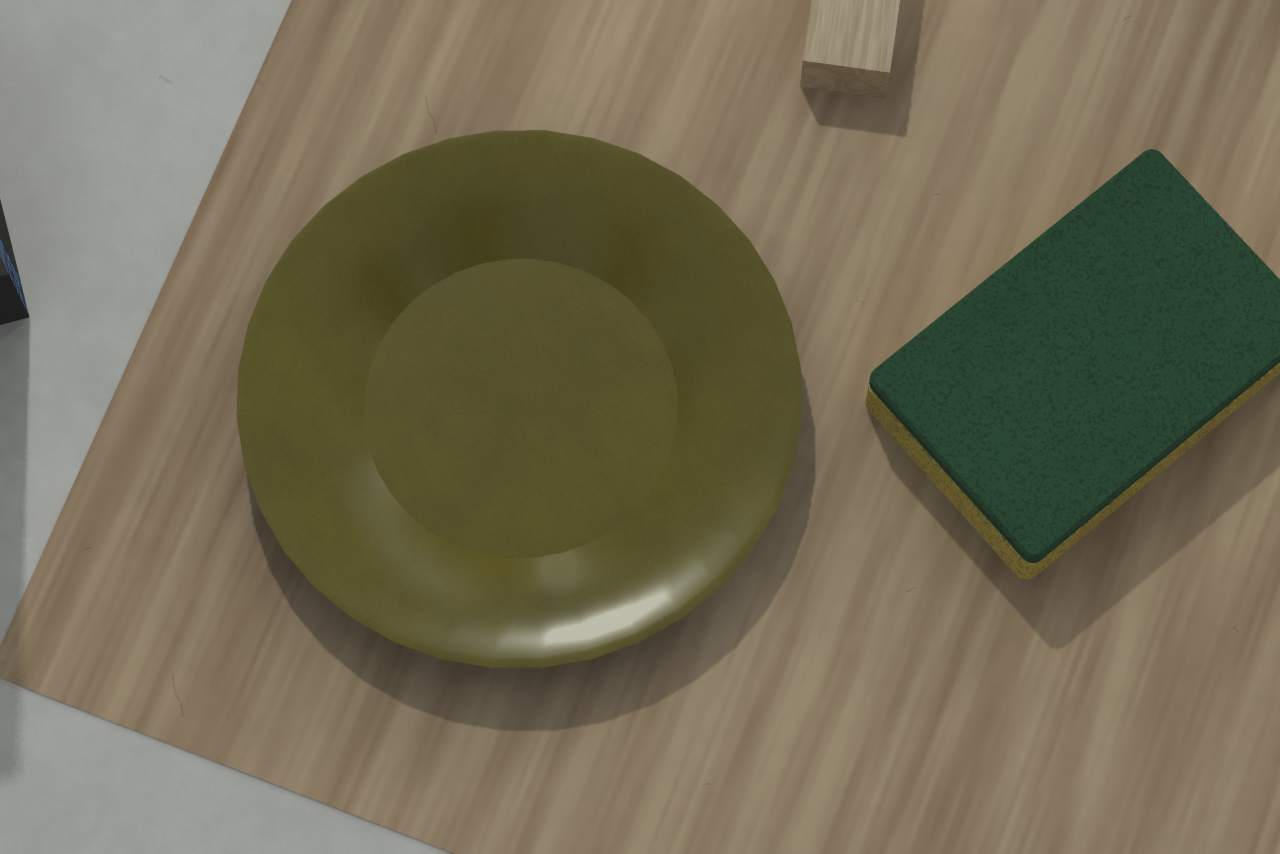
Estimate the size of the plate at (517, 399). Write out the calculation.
True size ≈ 15.7 cm
Edge pixels: (237, 399), (801, 399)
Apparent size = 801 - 237 = 564 px
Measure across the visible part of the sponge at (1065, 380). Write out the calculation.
True size ≈ 11.0 cm
Edge pixels: (938, 486), (1239, 236)
Apparent size = √((1239 - 938)² + (486 - 236)²) = 391 px
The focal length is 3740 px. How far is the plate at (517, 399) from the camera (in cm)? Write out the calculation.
Distance from the camera = focal length · true size / apparent size = 3740 · 15.7 / 564 = 104.1 cm
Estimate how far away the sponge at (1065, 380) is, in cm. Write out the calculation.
Distance from the camera = focal length · true size / apparent size = 3740 · 11.0 / 391 = 105.2 cm
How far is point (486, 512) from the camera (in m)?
1.043
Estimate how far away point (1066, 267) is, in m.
1.043
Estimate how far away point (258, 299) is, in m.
1.048
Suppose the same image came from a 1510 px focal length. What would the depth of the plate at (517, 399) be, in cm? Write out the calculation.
Distance from the camera = focal length · true size / apparent size = 1510 · 15.7 / 564 = 42.0 cm
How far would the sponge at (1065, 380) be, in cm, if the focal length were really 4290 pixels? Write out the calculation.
Distance from the camera = focal length · true size / apparent size = 4290 · 11.0 / 391 = 120.7 cm
